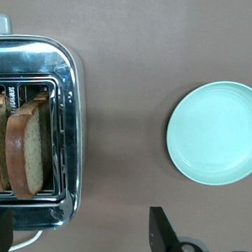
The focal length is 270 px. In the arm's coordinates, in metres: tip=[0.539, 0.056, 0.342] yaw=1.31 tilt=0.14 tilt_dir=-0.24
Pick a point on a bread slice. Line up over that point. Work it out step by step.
Bread slice: at (28, 150)
Going straight down, the gripper lands at: (91, 106)
Offset right in the picture: about -0.064 m
Offset up in the picture: about -0.004 m
Picture right, in the arm's axes = (cos(yaw), sin(yaw)) = (cos(1.31), sin(1.31)) = (0.258, 0.966)
Picture up, in the arm's axes = (-sin(yaw), cos(yaw)) = (-0.966, 0.258)
Move = offset right * picture right + offset up * picture up = -0.064 * (0.258, 0.966) + (-0.004) * (-0.966, 0.258) = (-0.013, -0.063) m
Target = tip + move = (0.539, 0.056) + (-0.013, -0.063) = (0.526, -0.007) m
Length of the move = sqrt((-0.013)^2 + (-0.063)^2) = 0.064 m
Already lined up (within 0.02 m)? 0.064 >= 0.02, so no
